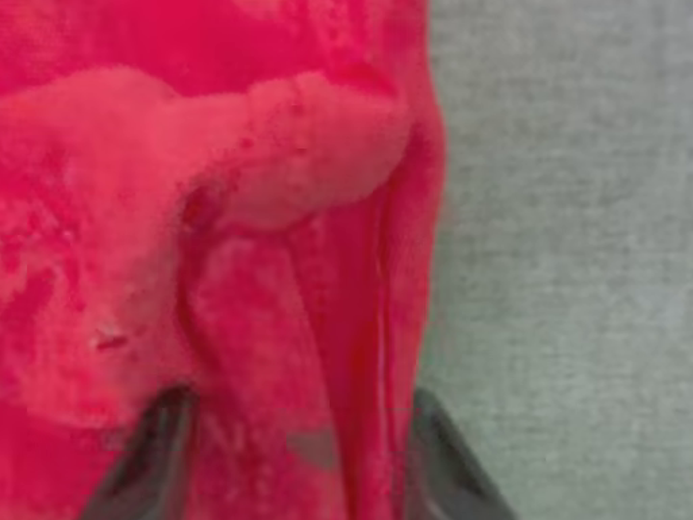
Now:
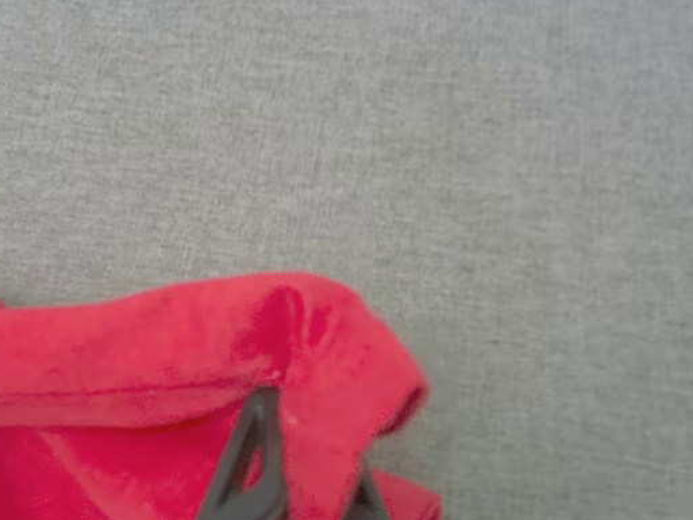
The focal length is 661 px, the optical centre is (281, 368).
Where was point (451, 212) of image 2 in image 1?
out of view
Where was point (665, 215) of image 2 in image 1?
out of view
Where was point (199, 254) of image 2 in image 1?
out of view
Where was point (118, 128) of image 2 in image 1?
out of view
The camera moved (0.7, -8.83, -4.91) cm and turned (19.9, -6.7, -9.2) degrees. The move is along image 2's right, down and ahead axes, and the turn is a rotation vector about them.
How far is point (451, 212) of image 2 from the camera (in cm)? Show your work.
In image 1: out of view, so can't triangulate
Estimated depth ≈ 18.4 cm
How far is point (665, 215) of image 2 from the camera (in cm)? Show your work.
In image 1: out of view, so can't triangulate
Estimated depth ≈ 18.1 cm
